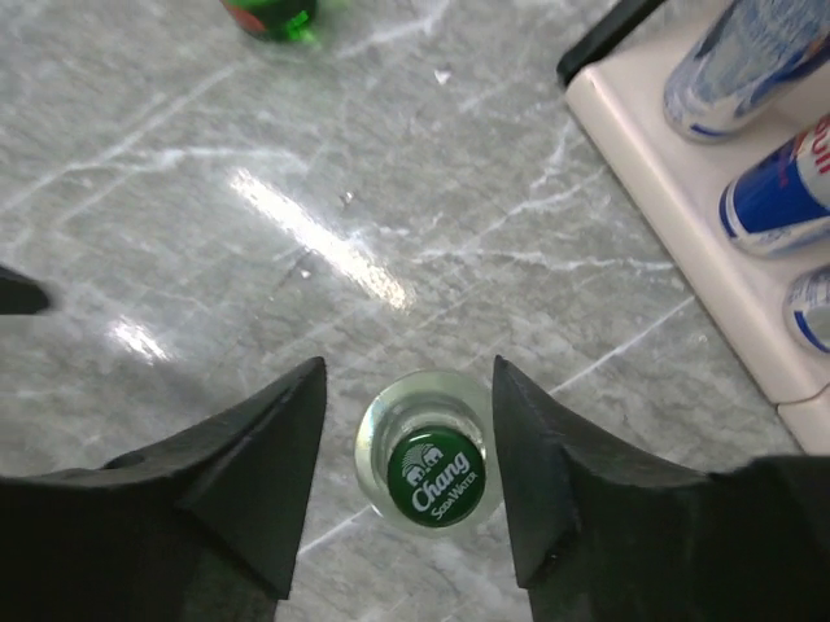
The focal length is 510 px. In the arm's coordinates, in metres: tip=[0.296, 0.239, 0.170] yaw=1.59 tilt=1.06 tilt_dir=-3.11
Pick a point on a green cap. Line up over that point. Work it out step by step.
Green cap: pixel (436, 478)
Going straight down, the gripper lands at: (424, 388)
Offset right in the picture ≈ 0.009 m
Offset up in the picture ≈ -0.029 m
Picture right, in the arm's axes = (cos(yaw), sin(yaw)) = (cos(1.59), sin(1.59)) = (-0.019, 1.000)
Picture up, in the arm's axes = (-sin(yaw), cos(yaw)) = (-1.000, -0.019)
Move = offset right × picture right + offset up × picture up = 0.009 × (-0.019, 1.000) + (-0.029) × (-1.000, -0.019) = (0.029, 0.010) m
Target = tip + move = (0.296, 0.239) + (0.029, 0.010) = (0.325, 0.249) m
Length of the move = √(0.029² + 0.010²) = 0.031 m
Lined up already (within 0.02 m)? 0.031 ≥ 0.02, so no
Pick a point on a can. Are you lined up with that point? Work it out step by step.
Can: pixel (761, 46)
Going straight down, the gripper lands at: (424, 388)
Offset right in the picture ≈ 0.156 m
Offset up in the picture ≈ 0.151 m
Picture right, in the arm's axes = (cos(yaw), sin(yaw)) = (cos(1.59), sin(1.59)) = (-0.019, 1.000)
Picture up, in the arm's axes = (-sin(yaw), cos(yaw)) = (-1.000, -0.019)
Move = offset right × picture right + offset up × picture up = 0.156 × (-0.019, 1.000) + 0.151 × (-1.000, -0.019) = (-0.154, 0.153) m
Target = tip + move = (0.296, 0.239) + (-0.154, 0.153) = (0.142, 0.392) m
Length of the move = √((-0.154)² + 0.153²) = 0.217 m
Lined up (within 0.02 m)? 0.217 ≥ 0.02, so no
